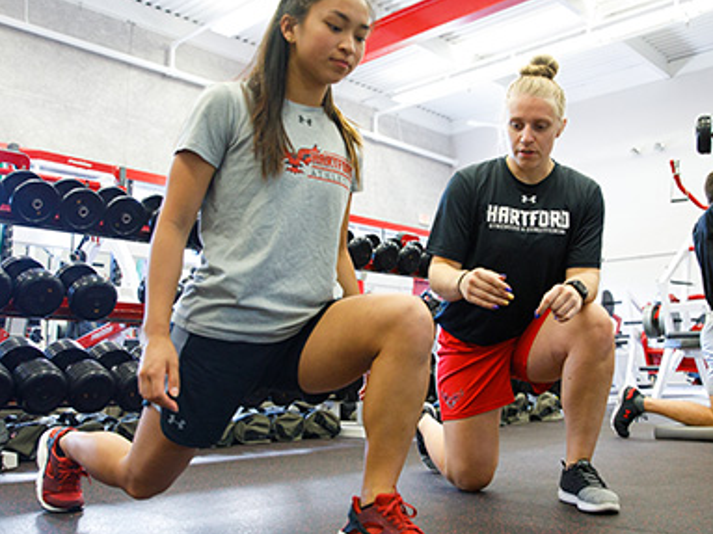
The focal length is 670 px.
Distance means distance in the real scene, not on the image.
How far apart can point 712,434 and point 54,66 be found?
6500 millimetres

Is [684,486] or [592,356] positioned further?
[684,486]

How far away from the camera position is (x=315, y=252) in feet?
4.28

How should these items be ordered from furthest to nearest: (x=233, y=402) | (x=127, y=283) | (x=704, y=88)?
(x=704, y=88) > (x=127, y=283) > (x=233, y=402)

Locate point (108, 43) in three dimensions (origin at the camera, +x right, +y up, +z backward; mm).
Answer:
(-2545, 2306, -7164)

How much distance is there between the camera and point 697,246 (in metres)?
3.01

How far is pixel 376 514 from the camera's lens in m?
1.20

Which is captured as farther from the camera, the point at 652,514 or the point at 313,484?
the point at 313,484

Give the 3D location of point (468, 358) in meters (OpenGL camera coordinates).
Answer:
(0.31, -0.25, -1.82)

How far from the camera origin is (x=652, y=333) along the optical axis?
14.6ft

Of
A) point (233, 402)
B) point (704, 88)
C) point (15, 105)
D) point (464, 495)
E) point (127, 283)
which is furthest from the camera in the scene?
point (704, 88)

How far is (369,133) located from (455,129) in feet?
6.84

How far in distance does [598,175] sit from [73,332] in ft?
23.1

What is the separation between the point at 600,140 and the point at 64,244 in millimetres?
7370

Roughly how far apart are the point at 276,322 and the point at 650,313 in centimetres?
386

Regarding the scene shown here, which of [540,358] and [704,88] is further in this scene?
[704,88]

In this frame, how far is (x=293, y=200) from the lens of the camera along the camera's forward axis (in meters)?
1.28

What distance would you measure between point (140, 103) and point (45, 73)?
0.97 metres

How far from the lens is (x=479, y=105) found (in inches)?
396

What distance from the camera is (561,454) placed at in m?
2.78

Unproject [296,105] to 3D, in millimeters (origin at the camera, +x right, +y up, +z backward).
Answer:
(-117, 324, -1364)

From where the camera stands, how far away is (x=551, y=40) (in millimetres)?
7164

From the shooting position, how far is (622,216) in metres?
8.83
